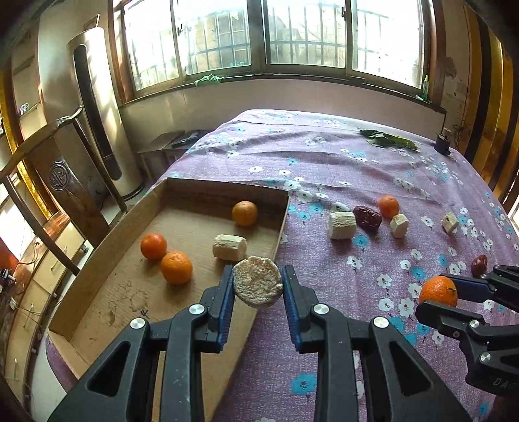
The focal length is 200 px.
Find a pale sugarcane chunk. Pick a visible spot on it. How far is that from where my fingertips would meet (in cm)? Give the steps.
Where the fingertips would meet: at (258, 270), depth ≈ 13.1 cm
Pale sugarcane chunk: at (258, 281), depth ≈ 10.6 cm
Ahead = object depth - fingertip depth = 10.6 - 13.1 = -2.5 cm
Right of the fingertips ≈ 0.0 cm
Down from the fingertips ≈ 0.0 cm
Distance = √(ahead² + right² + down²) = √((-2.5)² + 0.0² + 0.0²) = 2.5 cm
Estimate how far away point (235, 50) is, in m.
1.134
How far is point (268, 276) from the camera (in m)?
0.107
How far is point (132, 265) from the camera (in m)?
0.217
